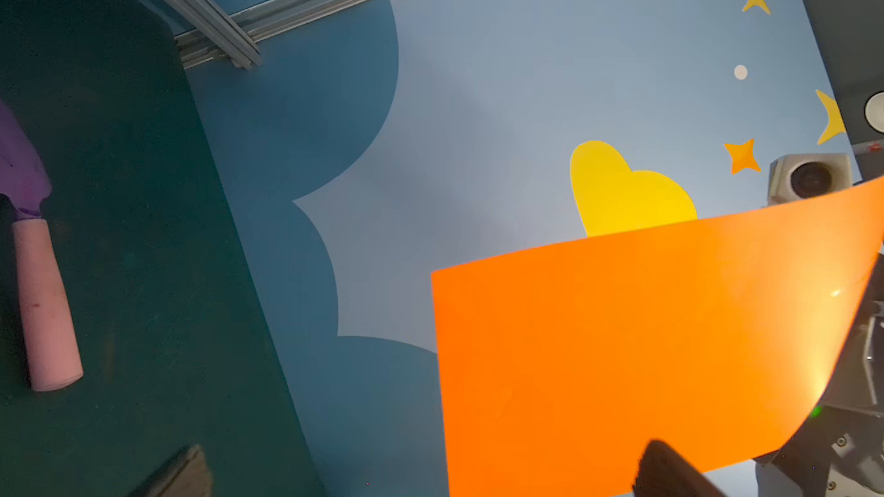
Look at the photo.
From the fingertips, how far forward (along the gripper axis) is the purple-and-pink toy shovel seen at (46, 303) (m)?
Looks like 0.152 m.

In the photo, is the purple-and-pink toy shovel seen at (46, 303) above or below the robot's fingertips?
In the photo, the purple-and-pink toy shovel seen at (46, 303) is above the robot's fingertips.

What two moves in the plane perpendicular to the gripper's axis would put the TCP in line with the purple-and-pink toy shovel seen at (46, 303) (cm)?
Move 23.0 cm left and 8.2 cm down.

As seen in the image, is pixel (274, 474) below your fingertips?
Yes.

